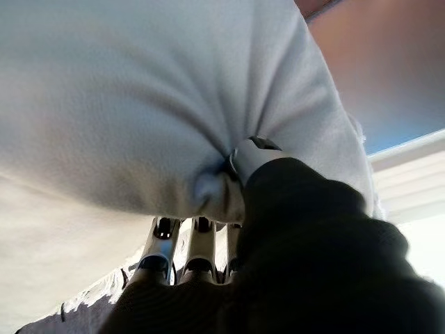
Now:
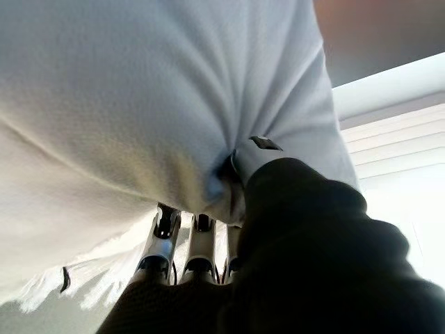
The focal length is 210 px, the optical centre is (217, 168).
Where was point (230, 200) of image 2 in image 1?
moved
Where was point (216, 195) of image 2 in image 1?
moved
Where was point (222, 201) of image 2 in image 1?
moved
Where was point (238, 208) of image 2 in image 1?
moved
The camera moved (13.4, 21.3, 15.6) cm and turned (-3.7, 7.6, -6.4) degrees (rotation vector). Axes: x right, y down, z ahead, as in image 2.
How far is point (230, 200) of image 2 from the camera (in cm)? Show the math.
Match in image 1: it moved, so can't triangulate
Estimated depth ≈ 9.6 cm
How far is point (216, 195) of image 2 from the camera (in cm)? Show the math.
Match in image 1: it moved, so can't triangulate
Estimated depth ≈ 9.4 cm
